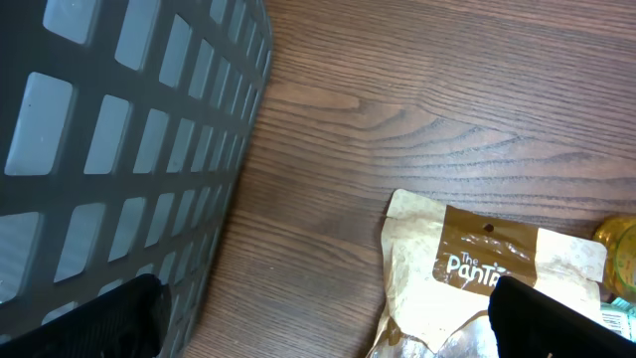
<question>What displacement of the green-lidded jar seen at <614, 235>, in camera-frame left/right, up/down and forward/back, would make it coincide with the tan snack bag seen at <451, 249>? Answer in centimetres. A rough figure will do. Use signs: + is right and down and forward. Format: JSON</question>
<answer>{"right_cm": -11, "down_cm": 1, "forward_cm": 1}</answer>
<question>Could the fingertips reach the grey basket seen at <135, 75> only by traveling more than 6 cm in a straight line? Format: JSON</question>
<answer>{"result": true}</answer>
